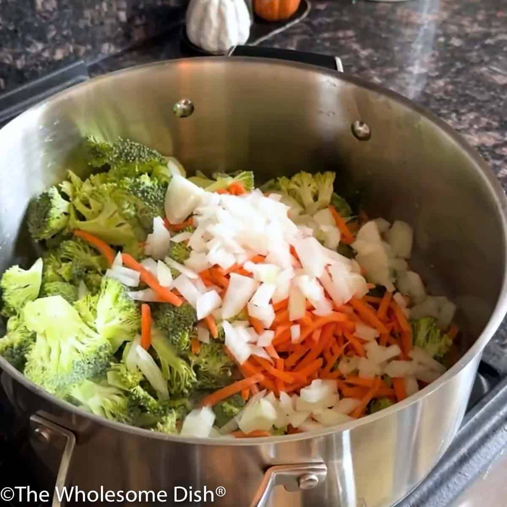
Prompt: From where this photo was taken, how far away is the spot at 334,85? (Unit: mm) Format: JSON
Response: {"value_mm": 646}

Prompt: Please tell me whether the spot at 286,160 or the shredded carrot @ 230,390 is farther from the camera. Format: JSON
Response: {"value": "spot at 286,160"}

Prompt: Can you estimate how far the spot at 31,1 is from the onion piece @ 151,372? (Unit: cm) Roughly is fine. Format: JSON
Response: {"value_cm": 26}

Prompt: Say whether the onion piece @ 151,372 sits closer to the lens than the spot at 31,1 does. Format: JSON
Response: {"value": true}

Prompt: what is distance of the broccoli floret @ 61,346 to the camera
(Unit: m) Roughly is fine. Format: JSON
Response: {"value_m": 0.56}

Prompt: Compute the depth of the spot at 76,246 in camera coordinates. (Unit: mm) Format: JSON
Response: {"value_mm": 638}

